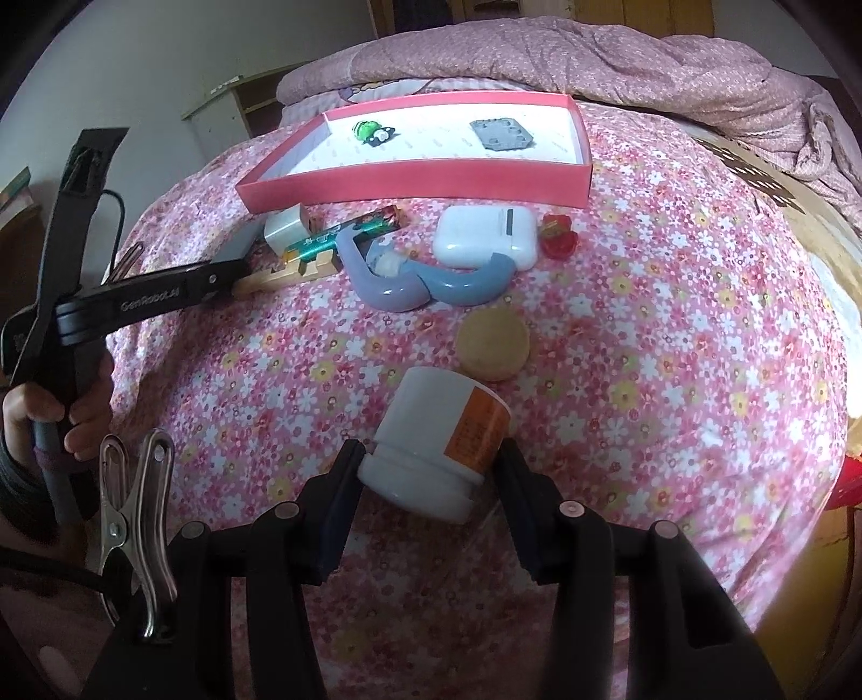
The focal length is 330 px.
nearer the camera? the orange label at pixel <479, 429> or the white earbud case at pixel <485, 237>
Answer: Looks like the orange label.
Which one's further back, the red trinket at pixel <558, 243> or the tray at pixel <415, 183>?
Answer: It's the tray.
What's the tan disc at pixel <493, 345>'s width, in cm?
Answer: I'd say 3.2 cm.
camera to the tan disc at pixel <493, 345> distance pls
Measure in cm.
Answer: The tan disc at pixel <493, 345> sits about 13.5 cm away.
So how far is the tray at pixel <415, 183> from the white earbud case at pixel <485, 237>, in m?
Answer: Estimated: 0.078 m.
